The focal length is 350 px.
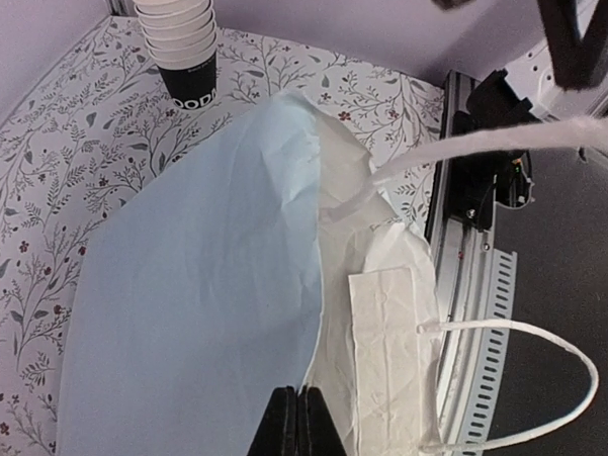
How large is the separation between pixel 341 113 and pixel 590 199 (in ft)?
1.494

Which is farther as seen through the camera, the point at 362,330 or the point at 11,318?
the point at 11,318

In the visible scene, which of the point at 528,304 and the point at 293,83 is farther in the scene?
the point at 293,83

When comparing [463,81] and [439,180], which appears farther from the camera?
[463,81]

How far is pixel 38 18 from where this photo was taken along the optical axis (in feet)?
1.401

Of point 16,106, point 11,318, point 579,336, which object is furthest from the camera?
point 16,106

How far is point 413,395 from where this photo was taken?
0.574 feet

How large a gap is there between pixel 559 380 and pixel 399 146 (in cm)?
38.6

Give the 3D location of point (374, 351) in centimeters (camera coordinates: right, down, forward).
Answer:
(4.2, 7.3, 19.2)

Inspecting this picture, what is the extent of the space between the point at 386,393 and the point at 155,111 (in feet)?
1.520

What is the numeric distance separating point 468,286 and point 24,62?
0.813 metres

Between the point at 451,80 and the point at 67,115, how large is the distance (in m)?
0.652

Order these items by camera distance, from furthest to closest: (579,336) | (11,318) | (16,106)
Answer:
(16,106)
(579,336)
(11,318)

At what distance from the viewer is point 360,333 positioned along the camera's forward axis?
0.199 m

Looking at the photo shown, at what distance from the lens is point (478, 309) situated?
1.188 feet

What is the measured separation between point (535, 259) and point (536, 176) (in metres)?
0.148

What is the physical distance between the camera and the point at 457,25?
475mm

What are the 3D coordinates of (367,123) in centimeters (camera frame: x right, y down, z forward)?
(9.1, -14.7, 46.8)

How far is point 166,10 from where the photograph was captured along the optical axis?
0.287 meters

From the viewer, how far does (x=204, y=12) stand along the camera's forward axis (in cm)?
31.8

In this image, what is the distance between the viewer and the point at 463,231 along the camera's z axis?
0.404 m

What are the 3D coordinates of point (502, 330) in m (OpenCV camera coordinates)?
(0.237, 0.121, 0.353)

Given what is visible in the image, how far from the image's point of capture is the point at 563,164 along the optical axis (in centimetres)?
47.8
